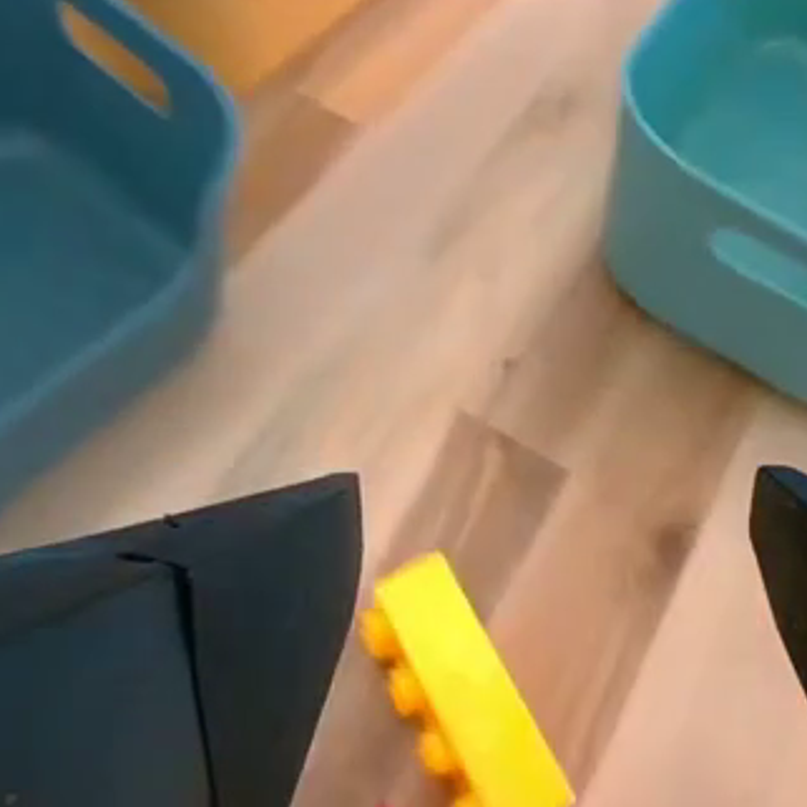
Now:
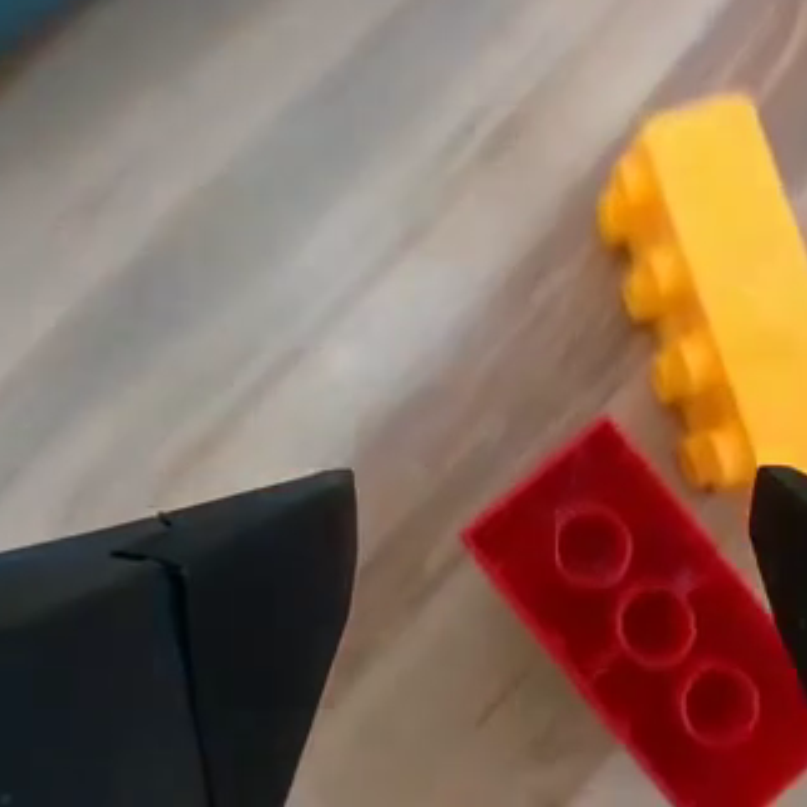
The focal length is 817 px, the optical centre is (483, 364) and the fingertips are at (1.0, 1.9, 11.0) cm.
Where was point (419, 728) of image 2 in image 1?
out of view
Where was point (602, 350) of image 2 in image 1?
[379, 748]
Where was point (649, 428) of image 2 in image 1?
[428, 800]
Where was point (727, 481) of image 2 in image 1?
out of view
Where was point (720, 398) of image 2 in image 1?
[462, 772]
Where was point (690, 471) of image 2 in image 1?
out of view
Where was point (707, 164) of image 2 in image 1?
[423, 607]
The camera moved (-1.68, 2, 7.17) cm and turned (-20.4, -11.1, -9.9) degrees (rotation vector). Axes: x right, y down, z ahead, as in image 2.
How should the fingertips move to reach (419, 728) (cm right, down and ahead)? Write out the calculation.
In image 1: out of view, so can't triangulate
Depth by eye ≈ 15.5 cm
Right of the camera = (x − centre x) × depth ÷ focal length = (419 − 483) × 15.5 ÷ 817 = -1.2 cm
Down from the camera = (y − centre y) × depth ÷ focal length = (728 − 364) × 15.5 ÷ 817 = 6.9 cm
Offset = (right, down, depth) − fingertips = (-1.2, 6.9, 15.5) − (1.0, 1.9, 11.0) = (-2.2, 5.0, 4.5) cm
Is that point where the fingertips would close? no
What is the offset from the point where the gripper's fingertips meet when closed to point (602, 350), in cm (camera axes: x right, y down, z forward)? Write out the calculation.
In image 1: (379, 748)
Lens distortion: small
With the camera's turn undone = (379, 748) rotated by (20.4, 11.1, 9.9) degrees = (507, 423)
Parallax in x = 507 − 602 = -95 px
Pixels from centre = 507 − 483 = 24 px
Depth = (focal length × move right − pixels from centre × move ahead) ÷ parallax = (817 × (-1.68) − 24 × 7.17) ÷ (-95) = (-1372.56 − 172.08) ÷ (-95) = -1544.64 ÷ (-95) = 16.3 cm
Right of the camera = (x − centre x) × depth ÷ focal length = (602 − 483) × 16.3 ÷ 817 = 2.4 cm
Down from the camera = (y − centre y) × depth ÷ focal length = (350 − 364) × 16.3 ÷ 817 = -0.3 cm
Offset = (right, down, depth) − fingertips = (2.4, -0.3, 16.3) − (1.0, 1.9, 11.0) = (1.4, -2.2, 5.3) cm
Is that point where the fingertips would close? no
